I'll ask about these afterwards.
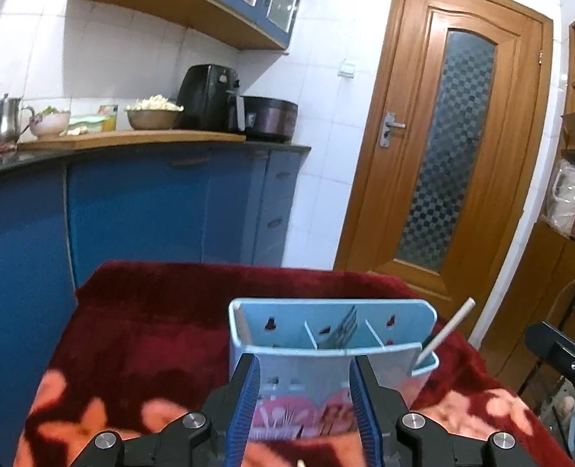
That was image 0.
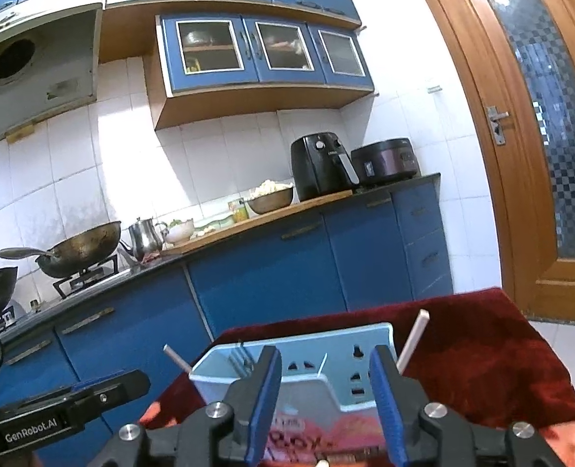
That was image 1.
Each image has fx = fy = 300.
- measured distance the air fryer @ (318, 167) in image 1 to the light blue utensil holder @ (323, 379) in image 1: 110.2 centimeters.
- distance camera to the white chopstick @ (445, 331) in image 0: 25.3 centimeters.
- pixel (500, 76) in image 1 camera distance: 94.8 centimeters.
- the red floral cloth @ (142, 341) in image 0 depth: 30.5 centimeters.
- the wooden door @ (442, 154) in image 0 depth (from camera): 130.4 centimeters.
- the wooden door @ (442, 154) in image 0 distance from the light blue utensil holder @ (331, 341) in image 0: 134.5 centimeters.
